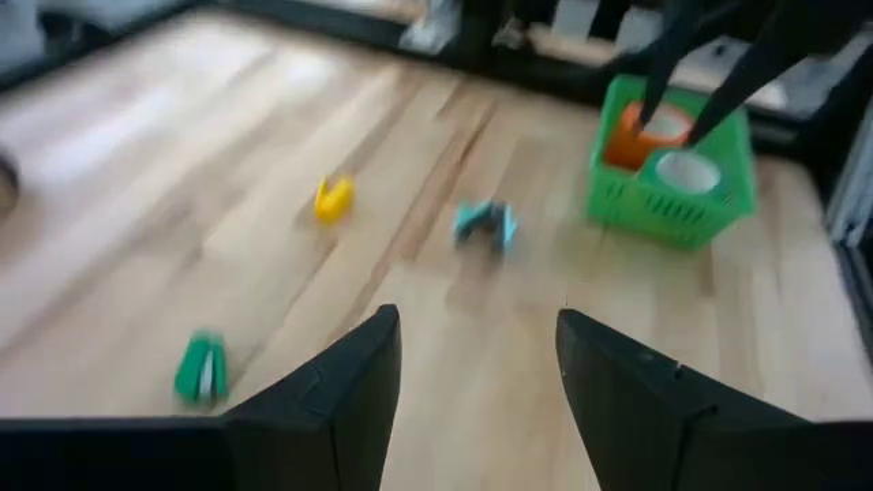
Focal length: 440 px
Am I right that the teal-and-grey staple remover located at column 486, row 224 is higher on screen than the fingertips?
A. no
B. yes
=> B
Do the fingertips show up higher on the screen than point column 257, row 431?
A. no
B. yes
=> B
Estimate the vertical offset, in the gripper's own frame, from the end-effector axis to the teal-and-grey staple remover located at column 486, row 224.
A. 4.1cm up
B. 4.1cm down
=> B
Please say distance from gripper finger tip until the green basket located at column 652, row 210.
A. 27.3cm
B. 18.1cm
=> A
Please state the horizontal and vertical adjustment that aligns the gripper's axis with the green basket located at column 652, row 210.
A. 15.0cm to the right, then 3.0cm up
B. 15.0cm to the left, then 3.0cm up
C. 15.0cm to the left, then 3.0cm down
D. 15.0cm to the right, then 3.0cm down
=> D
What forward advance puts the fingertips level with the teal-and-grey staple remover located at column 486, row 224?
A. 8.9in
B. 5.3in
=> A
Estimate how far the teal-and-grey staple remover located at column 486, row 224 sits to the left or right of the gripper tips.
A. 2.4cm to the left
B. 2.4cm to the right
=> B
